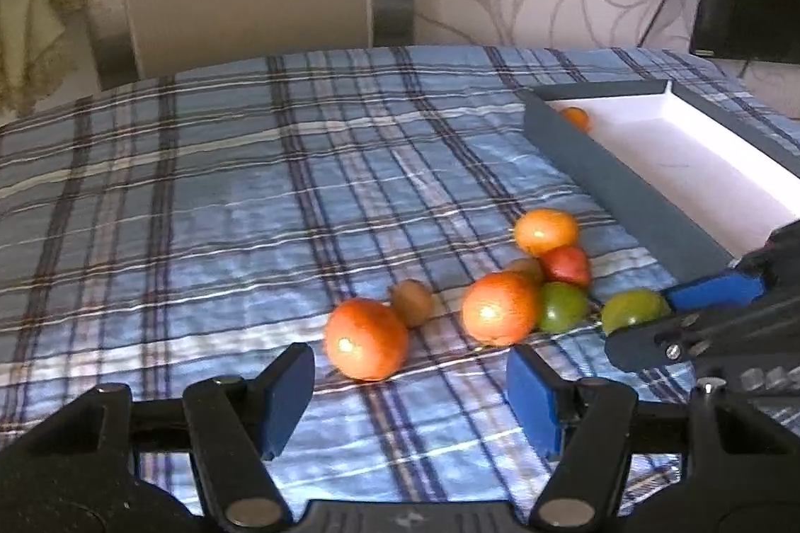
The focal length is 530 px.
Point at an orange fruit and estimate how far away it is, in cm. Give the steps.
Location: (367, 338)
Edges: (323, 339), (408, 339)
Apparent size = 408 − 323 = 85 px
True size ≈ 3.9 cm
Depth = focal length × true size / apparent size = 530 × 3.9 / 85 = 24.3 cm
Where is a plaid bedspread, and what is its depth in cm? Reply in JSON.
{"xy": [155, 236], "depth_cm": 33.0}
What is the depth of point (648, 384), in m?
0.232
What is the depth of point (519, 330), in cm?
25.1
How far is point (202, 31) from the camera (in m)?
0.560
